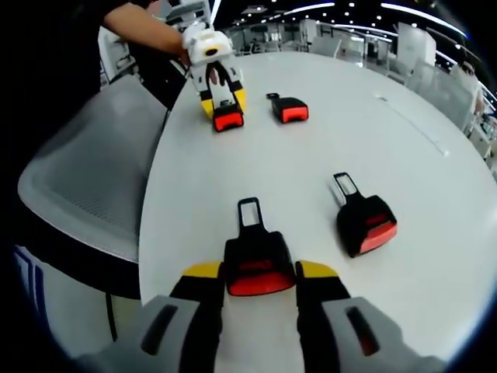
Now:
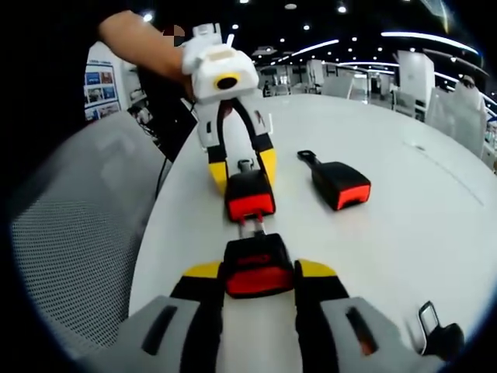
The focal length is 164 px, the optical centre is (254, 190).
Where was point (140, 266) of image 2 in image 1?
[155, 169]
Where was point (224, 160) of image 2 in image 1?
[211, 99]
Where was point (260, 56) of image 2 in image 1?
[250, 14]
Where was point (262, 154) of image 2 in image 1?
[235, 92]
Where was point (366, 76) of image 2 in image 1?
[363, 40]
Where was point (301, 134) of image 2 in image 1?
[275, 83]
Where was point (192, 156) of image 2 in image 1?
[187, 104]
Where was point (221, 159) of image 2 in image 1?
[209, 98]
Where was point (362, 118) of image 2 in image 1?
[337, 73]
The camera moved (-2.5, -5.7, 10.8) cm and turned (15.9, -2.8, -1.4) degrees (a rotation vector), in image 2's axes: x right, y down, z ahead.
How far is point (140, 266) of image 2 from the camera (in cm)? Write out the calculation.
Match in image 1: (155, 169)
Lens distortion: too large to triangulate
Depth ≈ 13.7 cm
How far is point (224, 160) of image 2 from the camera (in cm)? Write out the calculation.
Match in image 1: (211, 99)
Lens distortion: too large to triangulate
Depth ≈ 19.7 cm
